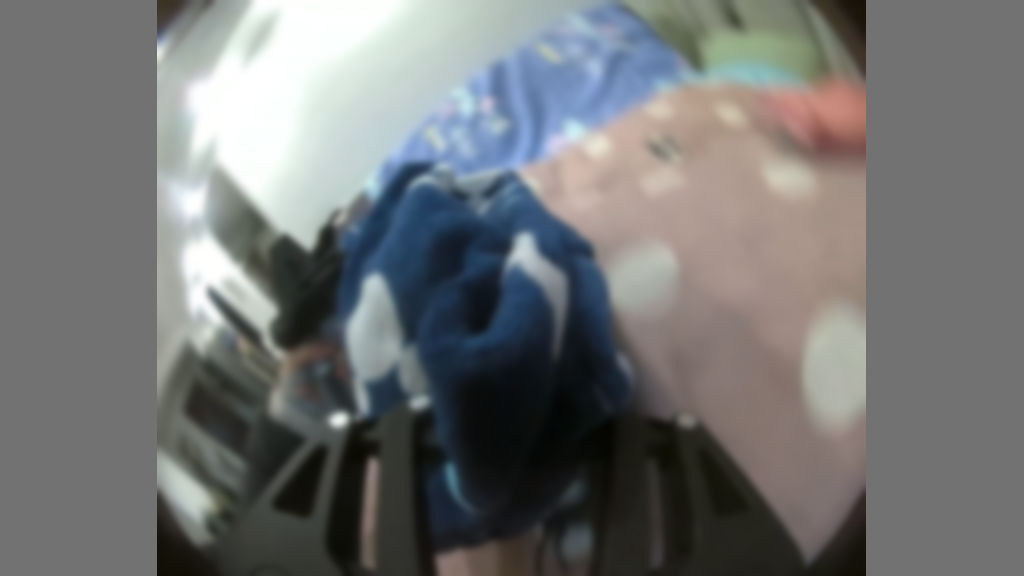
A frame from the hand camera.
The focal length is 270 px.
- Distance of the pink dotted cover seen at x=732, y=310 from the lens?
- 13.8 centimetres
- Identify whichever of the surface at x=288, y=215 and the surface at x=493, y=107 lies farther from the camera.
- The surface at x=288, y=215
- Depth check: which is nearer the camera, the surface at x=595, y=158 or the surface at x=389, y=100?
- The surface at x=595, y=158
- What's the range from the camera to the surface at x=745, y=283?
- 13.9 centimetres
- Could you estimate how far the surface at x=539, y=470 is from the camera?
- 7.6 centimetres
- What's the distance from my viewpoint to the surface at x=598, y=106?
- 77.0 centimetres
